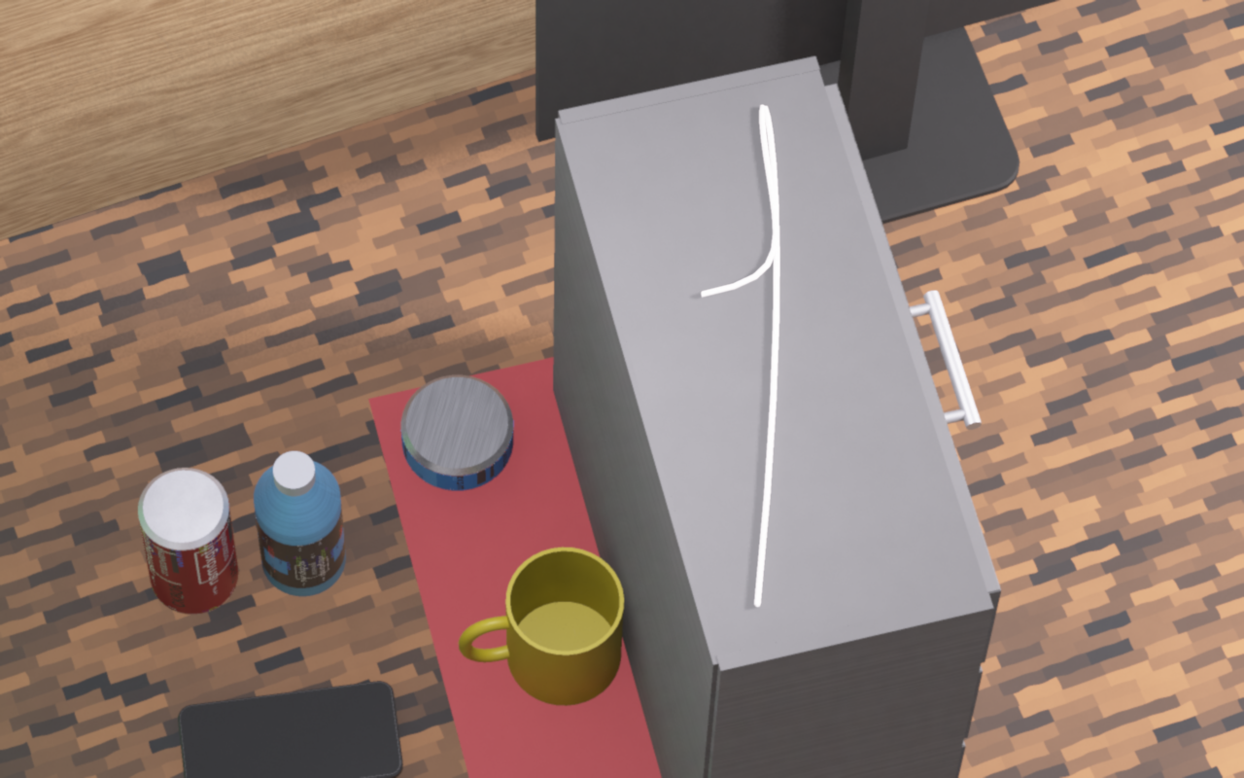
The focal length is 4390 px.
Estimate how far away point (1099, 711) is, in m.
3.248
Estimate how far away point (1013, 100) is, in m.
3.486
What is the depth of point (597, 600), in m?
3.254
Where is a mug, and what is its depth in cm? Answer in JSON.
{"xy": [558, 627], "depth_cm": 326.6}
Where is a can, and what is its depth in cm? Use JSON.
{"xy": [189, 541], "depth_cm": 316.3}
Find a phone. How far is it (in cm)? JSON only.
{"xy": [294, 734], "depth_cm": 321.9}
